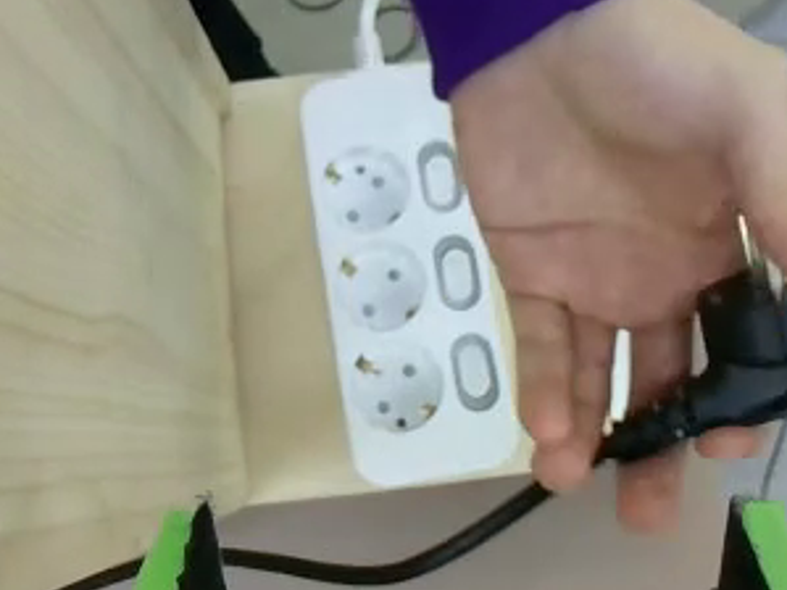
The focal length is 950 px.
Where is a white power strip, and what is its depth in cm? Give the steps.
Position in the image: (409, 275)
Endpoints: (376, 70), (442, 478)
Apparent size = √((442 − 376)² + (478 − 70)²) = 413 px
Physical size ≈ 17.7 cm
Distance = focal length × physical size / apparent size = 950 × 17.7 / 413 = 40.7 cm
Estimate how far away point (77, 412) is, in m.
0.205
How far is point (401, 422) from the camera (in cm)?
38.4
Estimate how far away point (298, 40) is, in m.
1.454
